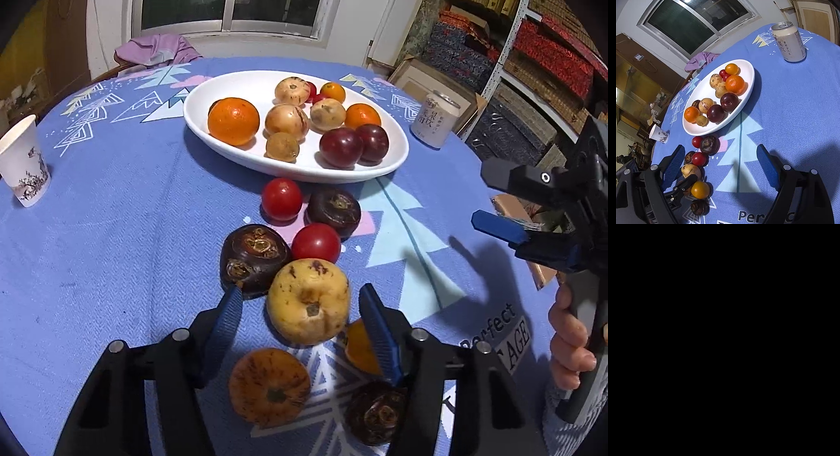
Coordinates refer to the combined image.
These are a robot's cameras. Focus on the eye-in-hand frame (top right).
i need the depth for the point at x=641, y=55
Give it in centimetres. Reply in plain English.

From where the picture was taken, the point at x=641, y=55 is about 89.4 centimetres away.

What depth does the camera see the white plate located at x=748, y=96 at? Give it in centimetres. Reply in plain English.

The white plate located at x=748, y=96 has a depth from the camera of 19.2 centimetres.

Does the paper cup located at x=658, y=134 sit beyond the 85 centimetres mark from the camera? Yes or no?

no

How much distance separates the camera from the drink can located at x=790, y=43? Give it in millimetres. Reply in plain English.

From the lens, the drink can located at x=790, y=43 is about 158 millimetres away.

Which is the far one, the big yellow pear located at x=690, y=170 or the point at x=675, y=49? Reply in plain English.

Of the big yellow pear located at x=690, y=170 and the point at x=675, y=49, the one with the larger depth is the point at x=675, y=49.

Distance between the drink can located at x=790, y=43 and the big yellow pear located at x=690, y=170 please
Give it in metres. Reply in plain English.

Measured in 3D, the distance from the drink can located at x=790, y=43 to the big yellow pear located at x=690, y=170 is 0.333 metres.

